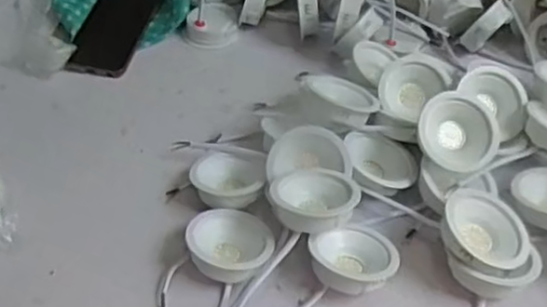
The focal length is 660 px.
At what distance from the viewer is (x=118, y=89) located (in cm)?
72.4

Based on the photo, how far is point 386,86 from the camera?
24.97 inches

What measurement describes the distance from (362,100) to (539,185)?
0.171 meters

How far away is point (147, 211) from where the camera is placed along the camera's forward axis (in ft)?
1.966

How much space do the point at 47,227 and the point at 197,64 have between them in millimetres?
258

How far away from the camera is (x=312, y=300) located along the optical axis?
0.540 m

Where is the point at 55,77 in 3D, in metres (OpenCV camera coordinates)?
(-0.247, -0.086, 0.728)

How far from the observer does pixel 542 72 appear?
656mm

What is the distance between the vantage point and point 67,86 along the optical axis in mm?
725

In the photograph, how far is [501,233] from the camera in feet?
1.773

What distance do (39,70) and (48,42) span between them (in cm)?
4.0

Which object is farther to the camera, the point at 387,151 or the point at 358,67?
the point at 358,67

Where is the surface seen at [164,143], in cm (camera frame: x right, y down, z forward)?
(-11.1, -1.0, 66.4)

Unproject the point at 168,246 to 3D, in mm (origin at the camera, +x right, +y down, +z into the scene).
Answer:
(-92, 81, 572)

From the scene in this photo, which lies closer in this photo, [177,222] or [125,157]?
[177,222]

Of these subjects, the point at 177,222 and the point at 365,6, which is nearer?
the point at 177,222

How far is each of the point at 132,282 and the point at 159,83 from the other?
0.258 m

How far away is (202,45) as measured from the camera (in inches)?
29.81

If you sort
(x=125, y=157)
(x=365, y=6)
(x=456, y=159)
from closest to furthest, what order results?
(x=456, y=159) < (x=125, y=157) < (x=365, y=6)

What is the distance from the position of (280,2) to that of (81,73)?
0.866 feet

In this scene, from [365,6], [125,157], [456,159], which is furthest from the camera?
[365,6]

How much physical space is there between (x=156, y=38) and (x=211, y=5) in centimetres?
7.8

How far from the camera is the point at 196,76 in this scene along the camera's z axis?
731 millimetres
